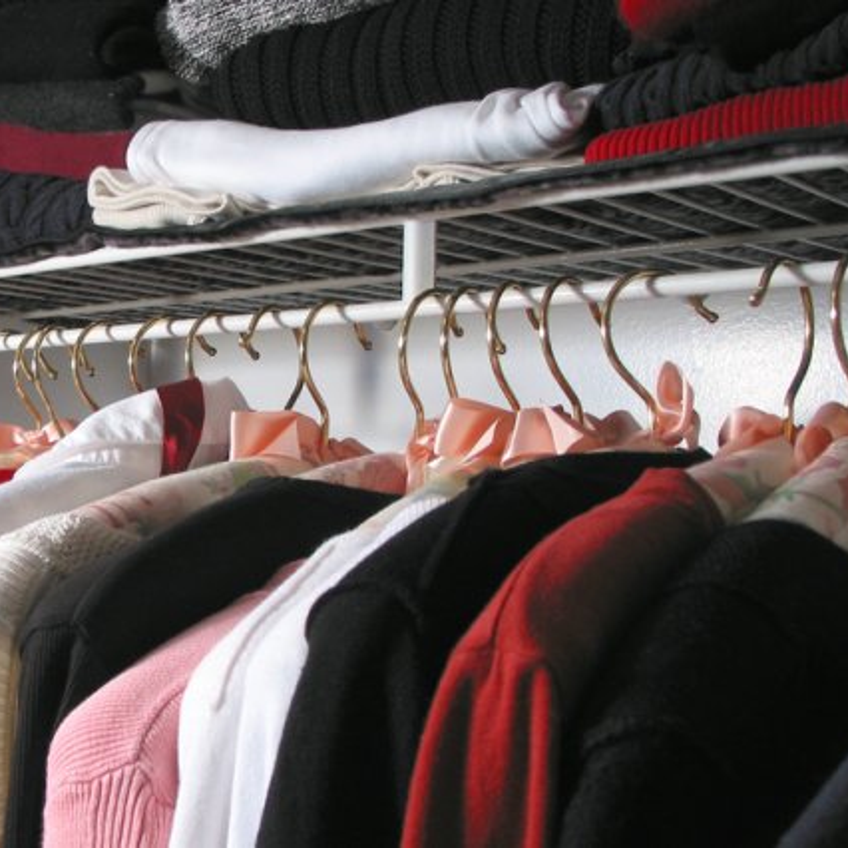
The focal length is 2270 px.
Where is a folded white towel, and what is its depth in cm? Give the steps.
Position in the image: (359, 146)
Endpoints: (132, 170), (582, 122)
Size in the image = √((582 - 132)² + (170 - 122)²) = 453 px
True size ≈ 32.9 cm
Depth = focal length × true size / size in the image = 2270 × 32.9 / 453 = 164.9 cm
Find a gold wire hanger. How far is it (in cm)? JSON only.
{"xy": [843, 335], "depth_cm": 147.6}
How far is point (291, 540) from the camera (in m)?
1.38
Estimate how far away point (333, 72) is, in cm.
170.6
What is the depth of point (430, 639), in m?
1.15
